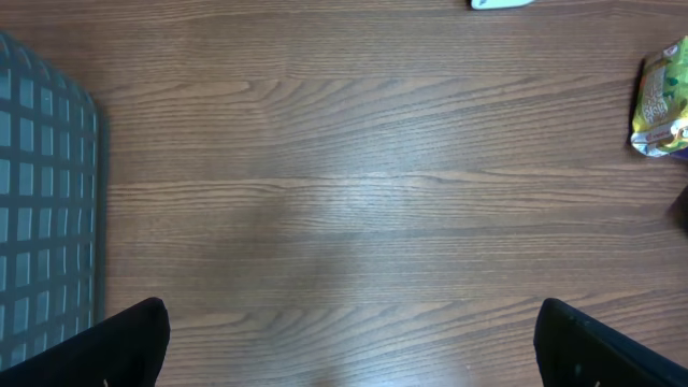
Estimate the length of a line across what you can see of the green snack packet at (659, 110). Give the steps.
Physical span ~ 13.2 cm
Edges: (659, 53), (659, 156)
Span in the image = 156 - 53 = 103 px
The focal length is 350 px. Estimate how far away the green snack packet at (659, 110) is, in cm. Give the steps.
Distance from the camera = focal length * physical span / span in the image = 350 * 13.2 / 103 = 44.9 cm
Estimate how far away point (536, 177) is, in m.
0.446
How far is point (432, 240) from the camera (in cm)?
43.7
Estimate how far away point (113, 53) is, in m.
0.431
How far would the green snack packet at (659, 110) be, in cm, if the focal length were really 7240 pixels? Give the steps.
Distance from the camera = focal length * physical span / span in the image = 7240 * 13.2 / 103 = 927.8 cm
